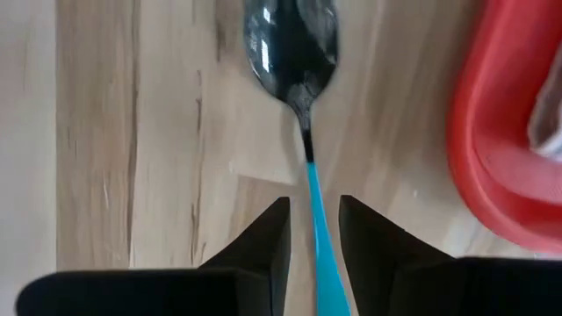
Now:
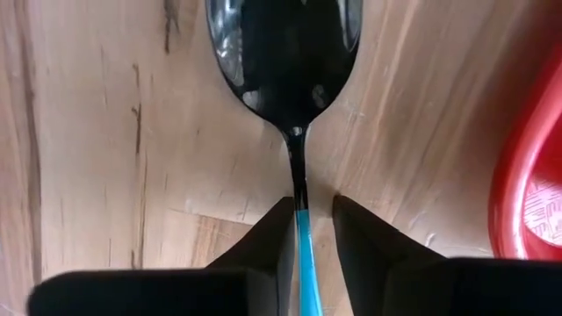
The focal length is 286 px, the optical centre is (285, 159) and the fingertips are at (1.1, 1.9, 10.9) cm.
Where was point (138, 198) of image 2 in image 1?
[197, 164]
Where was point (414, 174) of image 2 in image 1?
[396, 136]
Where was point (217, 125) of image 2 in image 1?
[251, 109]
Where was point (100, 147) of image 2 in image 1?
[175, 127]
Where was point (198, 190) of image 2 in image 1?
[238, 156]
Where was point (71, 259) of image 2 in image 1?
[152, 209]
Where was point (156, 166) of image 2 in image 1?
[211, 140]
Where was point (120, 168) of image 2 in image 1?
[186, 140]
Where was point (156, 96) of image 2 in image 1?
[211, 90]
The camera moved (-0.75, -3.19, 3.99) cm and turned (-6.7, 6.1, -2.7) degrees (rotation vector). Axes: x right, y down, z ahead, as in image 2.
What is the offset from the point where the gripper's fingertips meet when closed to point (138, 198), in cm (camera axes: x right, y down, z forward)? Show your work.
In image 1: (197, 164)
Lens distortion: small
Without the rotation = (197, 164) rotated by (6.7, -6.1, 2.7) degrees = (162, 125)
Parallax in y = 125 - 198 = -73 px
Pixels from centre = 125 - 159 = -34 px
Depth = (focal length * move down - pixels from centre * move ahead) / parallax = (286 * (-3.19) - (-34) * 3.99) / (-73) = (-912.34 - (-135.66)) / (-73) = -776.68 / (-73) = 10.6 cm
Right of the camera = (x - centre x) * depth / focal length = (138 - 285) * 10.6 / 286 = -5.4 cm
Down from the camera = (y - centre y) * depth / focal length = (198 - 159) * 10.6 / 286 = 1.4 cm
Offset = (right, down, depth) - fingertips = (-5.4, 1.4, 10.6) - (1.1, 1.9, 10.9) = (-6.5, -0.5, -0.3) cm
Between the fingers? no
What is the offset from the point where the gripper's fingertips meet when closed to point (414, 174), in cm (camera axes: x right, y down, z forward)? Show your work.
In image 1: (396, 136)
Lens distortion: small
Without the rotation = (396, 136) rotated by (6.7, -6.1, 2.7) degrees = (365, 108)
Parallax in y = 108 - 174 = -66 px
Pixels from centre = 108 - 159 = -51 px
Depth = (focal length * move down - pixels from centre * move ahead) / parallax = (286 * (-3.19) - (-51) * 3.99) / (-66) = (-912.34 - (-203.49)) / (-66) = -708.85 / (-66) = 10.7 cm
Right of the camera = (x - centre x) * depth / focal length = (414 - 285) * 10.7 / 286 = 4.8 cm
Down from the camera = (y - centre y) * depth / focal length = (174 - 159) * 10.7 / 286 = 0.6 cm
Offset = (right, down, depth) - fingertips = (4.8, 0.6, 10.7) - (1.1, 1.9, 10.9) = (3.7, -1.3, -0.2) cm
Between the fingers? maybe
